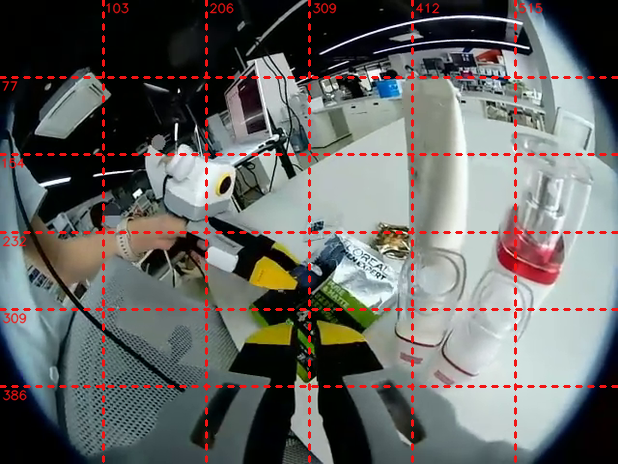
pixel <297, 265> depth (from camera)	249 mm.
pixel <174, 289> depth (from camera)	234 mm.
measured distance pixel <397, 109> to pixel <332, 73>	3581 mm.
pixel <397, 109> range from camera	2033 mm.
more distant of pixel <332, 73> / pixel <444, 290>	Pixel <332, 73>.
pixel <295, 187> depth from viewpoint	514 mm.
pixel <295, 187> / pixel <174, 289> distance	377 mm.
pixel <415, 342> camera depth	79 mm.
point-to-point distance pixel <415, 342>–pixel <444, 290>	37 mm.
